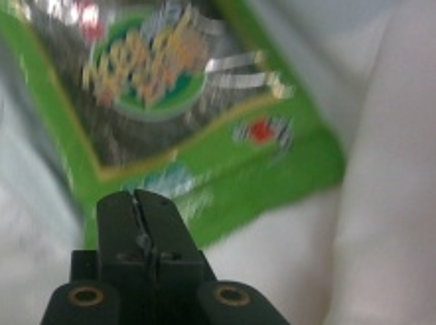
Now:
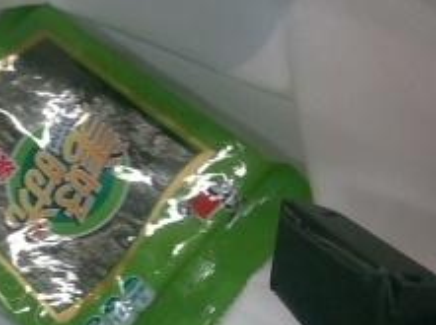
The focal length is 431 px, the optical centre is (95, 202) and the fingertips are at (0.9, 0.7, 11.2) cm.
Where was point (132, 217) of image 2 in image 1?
[193, 122]
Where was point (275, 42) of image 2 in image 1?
[376, 25]
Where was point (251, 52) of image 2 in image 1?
[351, 26]
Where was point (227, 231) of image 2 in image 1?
[267, 165]
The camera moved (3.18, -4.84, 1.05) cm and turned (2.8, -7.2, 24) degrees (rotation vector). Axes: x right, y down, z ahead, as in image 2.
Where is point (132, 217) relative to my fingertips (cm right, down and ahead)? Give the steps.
Match in image 1: (193, 122)
Lens distortion: small
With the camera's turn undone = (193, 122) rotated by (-2.8, 7.2, -24) degrees = (211, 96)
Parallax in y = 96 - 217 = -121 px
Pixels from centre = 96 - 202 = -106 px
Depth = (focal length * move down - pixels from centre * move ahead) / parallax = (431 * (-4.84) - (-106) * 1.05) / (-121) = (-2086.04 - (-111.3)) / (-121) = -1974.74 / (-121) = 16.3 cm
Right of the camera = (x - centre x) * depth / focal length = (132 - 95) * 16.3 / 431 = 1.4 cm
Down from the camera = (y - centre y) * depth / focal length = (217 - 202) * 16.3 / 431 = 0.6 cm
From the fingertips = (right, down, depth) - fingertips = (1.4, 0.6, 16.3) - (0.9, 0.7, 11.2) = (0.5, -0.1, 5.1) cm
Is that point where the fingertips would close? no
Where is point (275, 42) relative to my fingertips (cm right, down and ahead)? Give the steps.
Match in image 1: (376, 25)
Lens distortion: small
With the camera's turn undone = (376, 25) rotated by (-2.8, 7.2, -24) degrees = (348, -80)
Parallax in y = -80 - 42 = -122 px
Pixels from centre = -80 - 202 = -282 px
Depth = (focal length * move down - pixels from centre * move ahead) / parallax = (431 * (-4.84) - (-282) * 1.05) / (-122) = (-2086.04 - (-296.1)) / (-122) = -1789.94 / (-122) = 14.7 cm
Right of the camera = (x - centre x) * depth / focal length = (275 - 95) * 14.7 / 431 = 6.1 cm
Down from the camera = (y - centre y) * depth / focal length = (42 - 202) * 14.7 / 431 = -5.5 cm
From the fingertips = (right, down, depth) - fingertips = (6.1, -5.5, 14.7) - (0.9, 0.7, 11.2) = (5.2, -6.2, 3.5) cm
Is that point where the fingertips would close? no
